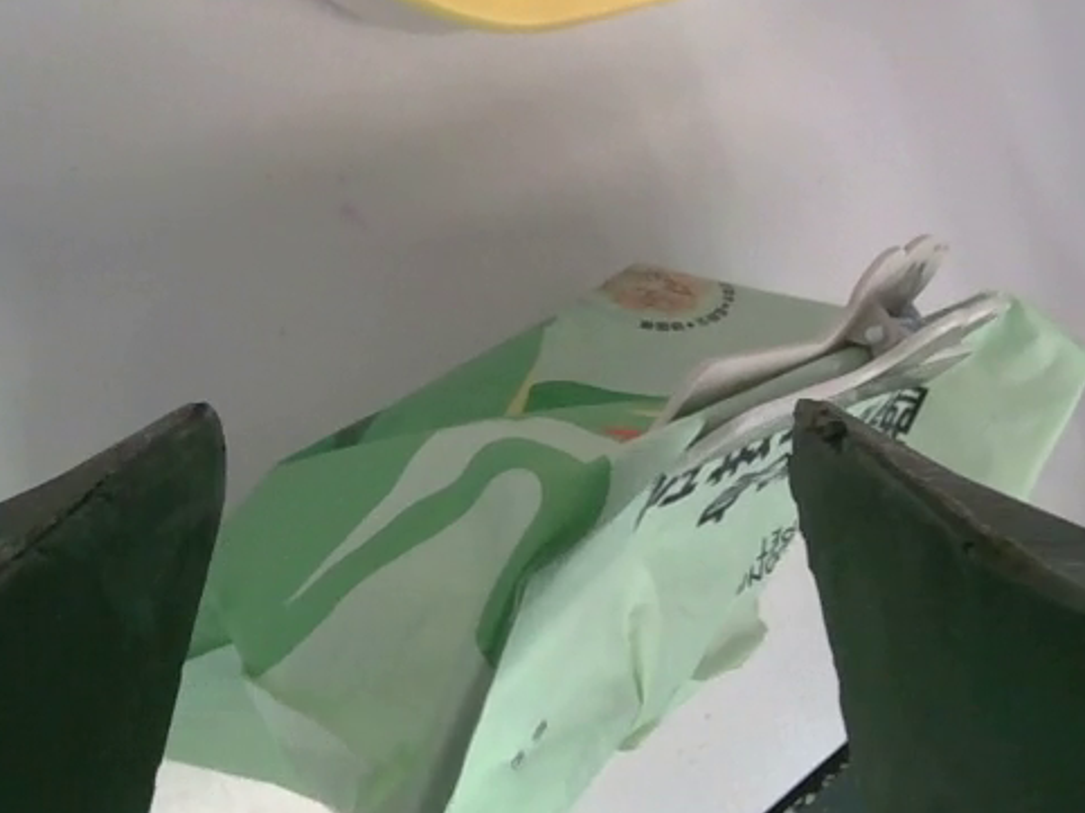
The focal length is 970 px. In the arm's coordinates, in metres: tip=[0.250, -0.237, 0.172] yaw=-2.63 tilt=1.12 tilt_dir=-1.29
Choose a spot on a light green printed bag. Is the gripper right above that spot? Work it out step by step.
Light green printed bag: pixel (494, 566)
Where the gripper would land: (281, 462)
Offset right in the picture ~ 0.012 m
Offset up in the picture ~ -0.023 m
Picture right, in the arm's axes = (cos(yaw), sin(yaw)) = (cos(-2.63), sin(-2.63)) = (-0.872, -0.490)
Picture up, in the arm's axes = (-sin(yaw), cos(yaw)) = (0.490, -0.872)
Move = offset right * picture right + offset up * picture up = 0.012 * (-0.872, -0.490) + (-0.023) * (0.490, -0.872) = (-0.022, 0.014) m
Target = tip + move = (0.250, -0.237) + (-0.022, 0.014) = (0.228, -0.223) m
Length of the move = sqrt((-0.022)**2 + 0.014**2) = 0.026 m
Lined up (within 0.02 m)? 0.026 >= 0.02, so no
